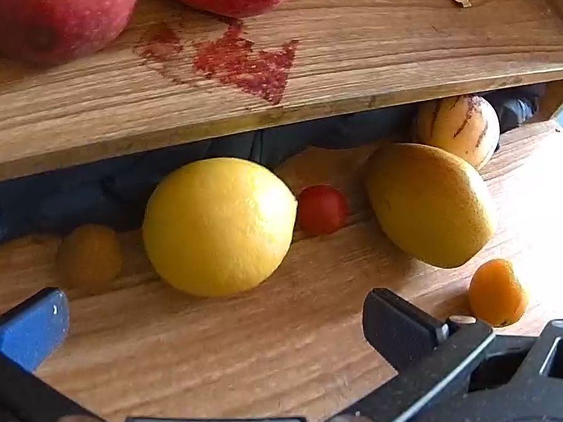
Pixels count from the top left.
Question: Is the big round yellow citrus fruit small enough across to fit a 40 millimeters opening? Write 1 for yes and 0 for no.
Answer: 0

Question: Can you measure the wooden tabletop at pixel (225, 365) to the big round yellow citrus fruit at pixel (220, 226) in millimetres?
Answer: About 62 millimeters

